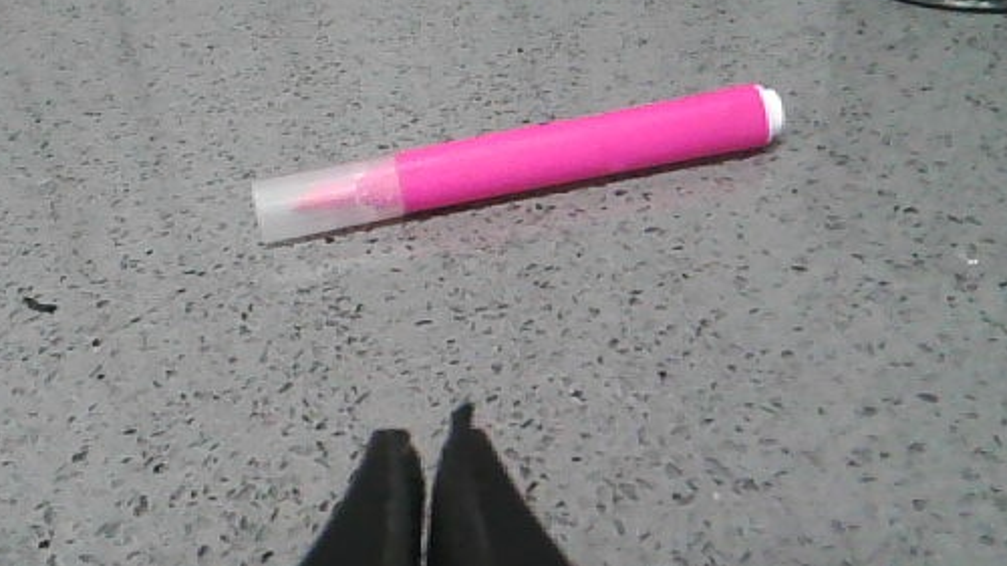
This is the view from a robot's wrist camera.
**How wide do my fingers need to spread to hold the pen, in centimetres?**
Somewhere near 1.5 centimeters.

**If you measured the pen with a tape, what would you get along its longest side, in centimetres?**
I'd put the pen at 13.0 centimeters.

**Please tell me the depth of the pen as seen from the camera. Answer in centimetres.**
Estimated at 23.4 centimeters.

